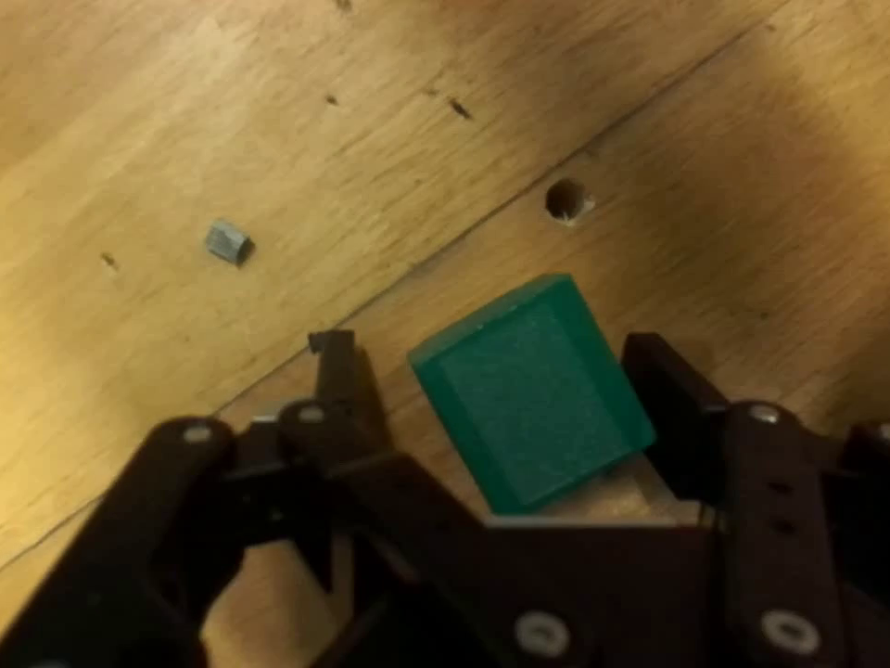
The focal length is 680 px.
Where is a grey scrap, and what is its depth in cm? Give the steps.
Position in the image: (225, 241)
Endpoints: (208, 233), (249, 253)
Size in pixels = sqrt((249 - 208)^2 + (253 - 233)^2) = 46 px
True size ≈ 1.1 cm
Distance from the camera = focal length * true size / size in pixels = 680 * 1.1 / 46 = 16.3 cm
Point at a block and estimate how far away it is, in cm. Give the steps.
Position in the image: (536, 400)
Endpoints: (452, 441), (611, 352)
Size in pixels = sqrt((611 - 452)^2 + (441 - 352)^2) = 182 px
True size ≈ 3.6 cm
Distance from the camera = focal length * true size / size in pixels = 680 * 3.6 / 182 = 13.5 cm
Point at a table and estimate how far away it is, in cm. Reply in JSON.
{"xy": [53, 168], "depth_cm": 17.0}
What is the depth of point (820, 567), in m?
0.080
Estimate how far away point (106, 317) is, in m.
0.170
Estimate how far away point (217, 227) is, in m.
0.166
